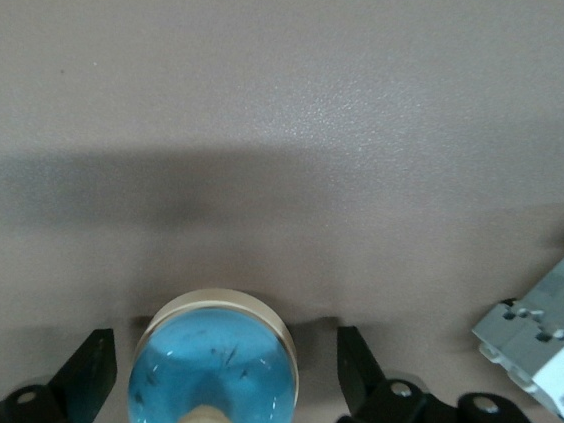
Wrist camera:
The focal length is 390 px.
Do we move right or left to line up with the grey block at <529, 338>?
Right.
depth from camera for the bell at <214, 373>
12.0 cm.
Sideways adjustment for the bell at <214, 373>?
Left by 0.1 cm.
